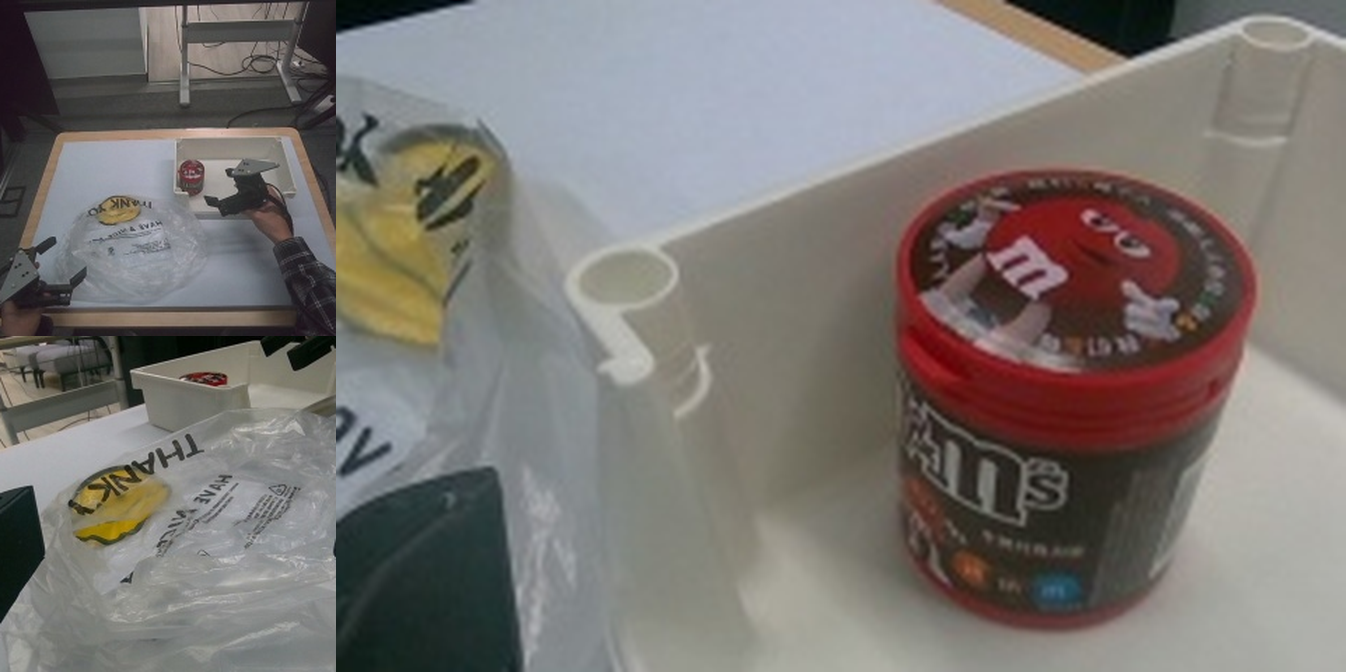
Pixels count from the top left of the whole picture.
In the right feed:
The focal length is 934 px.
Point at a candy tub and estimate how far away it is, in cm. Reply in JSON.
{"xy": [1065, 391], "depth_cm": 14.8}
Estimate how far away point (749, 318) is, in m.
0.18
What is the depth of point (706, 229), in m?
0.17
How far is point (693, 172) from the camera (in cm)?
33.2
